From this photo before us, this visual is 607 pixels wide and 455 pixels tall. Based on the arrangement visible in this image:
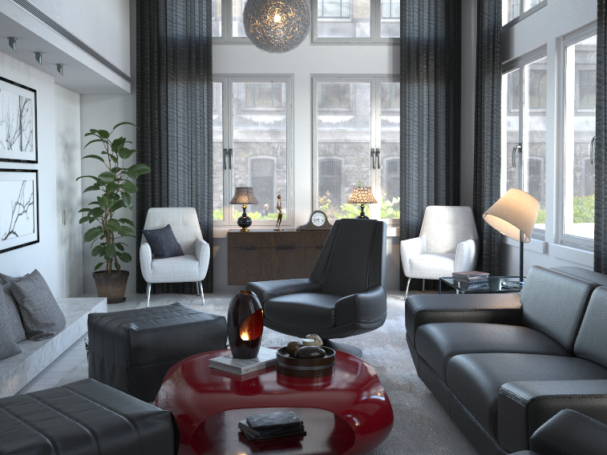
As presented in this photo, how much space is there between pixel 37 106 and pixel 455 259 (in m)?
3.55

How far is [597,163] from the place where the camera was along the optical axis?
13.8 feet

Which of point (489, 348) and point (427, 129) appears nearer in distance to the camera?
point (489, 348)

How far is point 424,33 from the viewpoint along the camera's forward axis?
6695 millimetres

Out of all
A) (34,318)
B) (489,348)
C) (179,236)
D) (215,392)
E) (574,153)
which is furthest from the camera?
(179,236)

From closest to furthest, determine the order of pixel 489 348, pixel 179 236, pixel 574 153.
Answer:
1. pixel 489 348
2. pixel 574 153
3. pixel 179 236

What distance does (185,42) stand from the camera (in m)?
6.52

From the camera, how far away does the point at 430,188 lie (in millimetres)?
6777

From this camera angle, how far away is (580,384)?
2344 mm

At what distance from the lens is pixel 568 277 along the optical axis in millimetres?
3353

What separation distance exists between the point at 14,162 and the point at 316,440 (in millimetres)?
2852

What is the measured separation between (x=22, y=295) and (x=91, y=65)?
6.13 ft

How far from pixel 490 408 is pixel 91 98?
17.3 feet

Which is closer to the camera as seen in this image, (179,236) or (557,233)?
(557,233)

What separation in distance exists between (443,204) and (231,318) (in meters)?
4.19

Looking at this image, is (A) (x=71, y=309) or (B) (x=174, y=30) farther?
(B) (x=174, y=30)

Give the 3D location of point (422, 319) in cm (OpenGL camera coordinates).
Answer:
(62, -48, -372)

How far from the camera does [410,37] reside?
6646 mm

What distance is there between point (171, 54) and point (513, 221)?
12.3ft

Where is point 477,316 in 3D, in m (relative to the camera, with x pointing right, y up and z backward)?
(0.91, -0.46, -3.73)

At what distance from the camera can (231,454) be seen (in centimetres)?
279

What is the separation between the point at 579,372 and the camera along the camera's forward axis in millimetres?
2701

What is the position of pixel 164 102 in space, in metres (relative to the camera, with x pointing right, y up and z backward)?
(-1.29, 1.16, -6.58)
